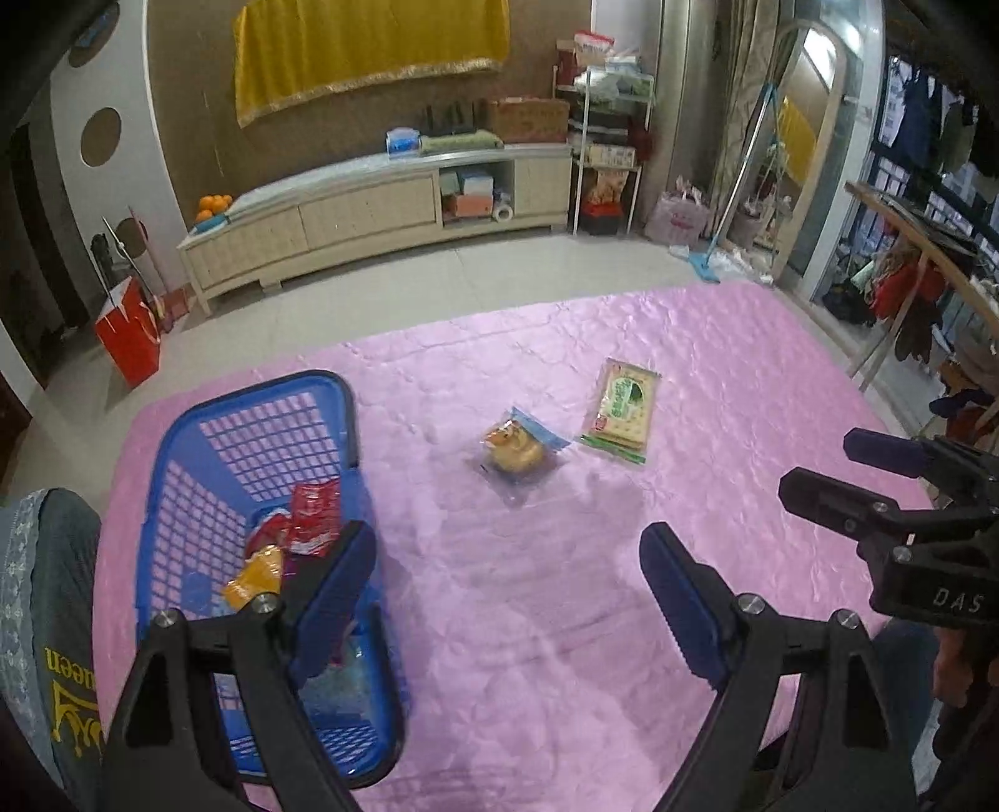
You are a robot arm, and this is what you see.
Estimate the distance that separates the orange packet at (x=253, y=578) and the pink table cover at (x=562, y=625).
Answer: 24.0 cm
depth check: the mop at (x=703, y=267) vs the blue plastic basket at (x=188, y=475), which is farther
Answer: the mop
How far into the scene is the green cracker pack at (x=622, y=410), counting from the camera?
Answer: 38.6 cm
